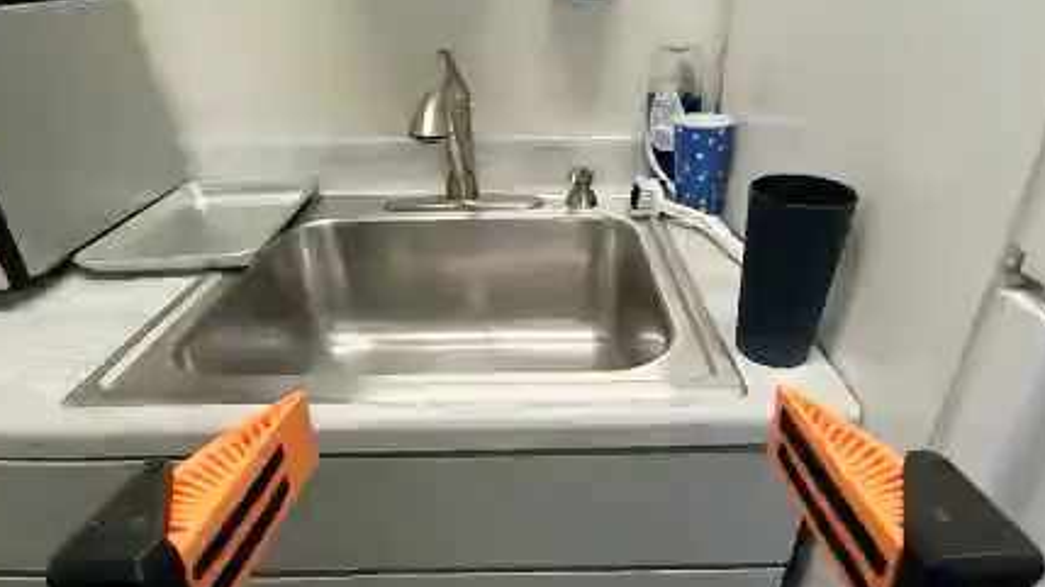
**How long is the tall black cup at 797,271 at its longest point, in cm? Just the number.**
17.8

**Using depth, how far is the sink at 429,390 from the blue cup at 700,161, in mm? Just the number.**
519

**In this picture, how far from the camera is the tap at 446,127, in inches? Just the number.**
27.2

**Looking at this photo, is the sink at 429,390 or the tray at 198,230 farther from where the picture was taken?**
tray

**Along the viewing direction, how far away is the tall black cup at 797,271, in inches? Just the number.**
19.9

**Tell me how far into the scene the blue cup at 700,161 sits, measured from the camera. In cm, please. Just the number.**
82.8

